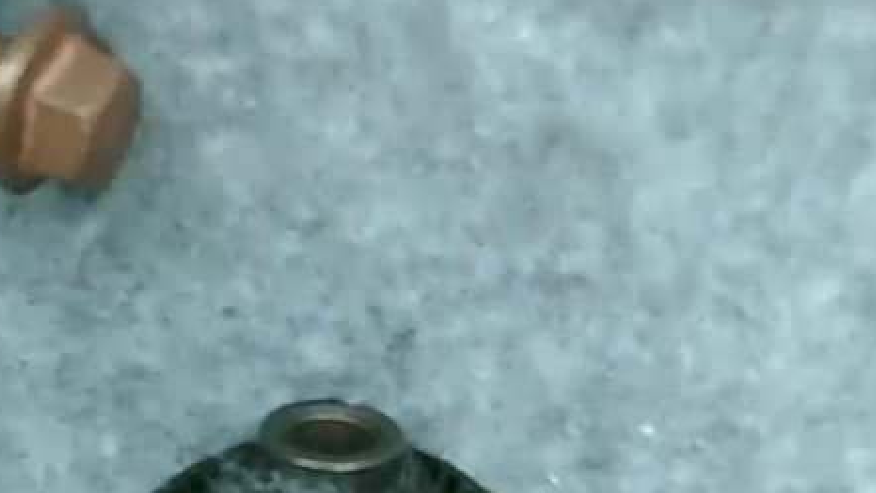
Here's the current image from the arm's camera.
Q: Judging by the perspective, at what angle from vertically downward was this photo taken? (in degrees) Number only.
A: 18
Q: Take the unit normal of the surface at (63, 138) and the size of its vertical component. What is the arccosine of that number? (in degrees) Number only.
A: 6
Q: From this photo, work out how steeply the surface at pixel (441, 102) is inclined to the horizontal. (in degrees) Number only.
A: 0
